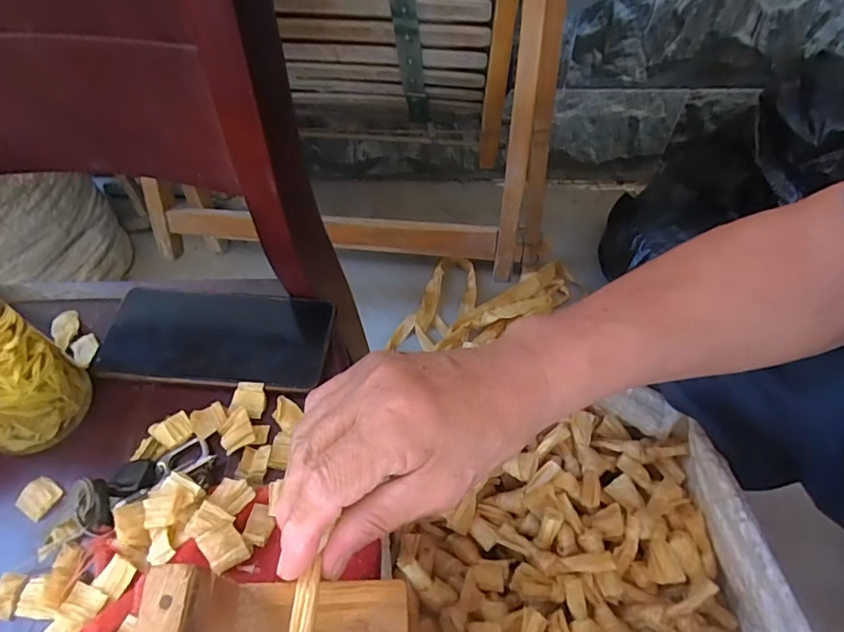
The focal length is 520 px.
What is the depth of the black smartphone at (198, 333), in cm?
37.4
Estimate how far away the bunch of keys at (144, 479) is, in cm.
31.0
